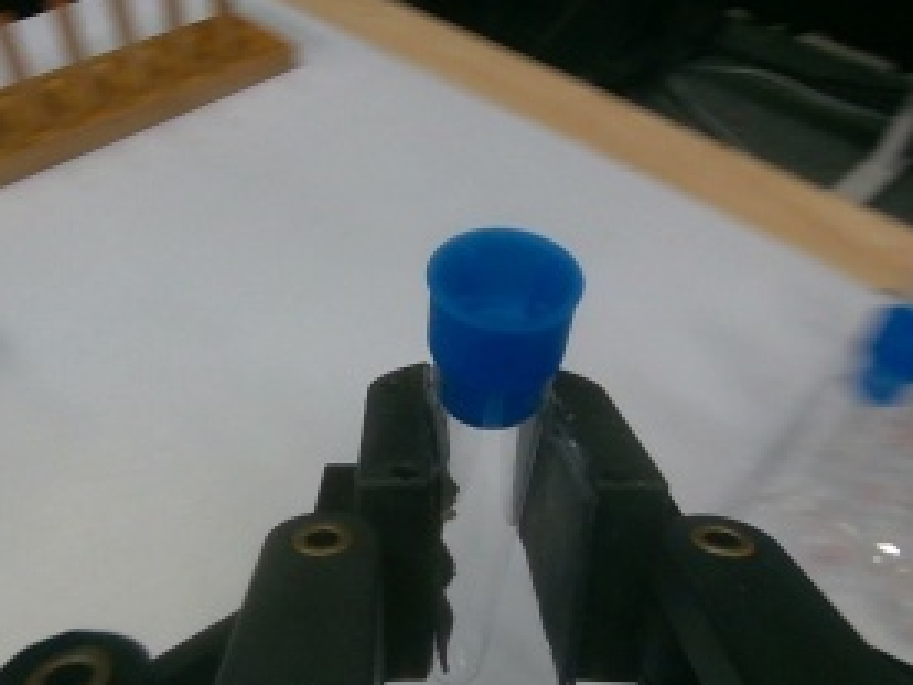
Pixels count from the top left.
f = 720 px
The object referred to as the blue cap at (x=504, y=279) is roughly 21 millimetres long.
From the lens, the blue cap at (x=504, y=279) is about 75 millimetres away.
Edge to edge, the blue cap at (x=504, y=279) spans 14 millimetres.
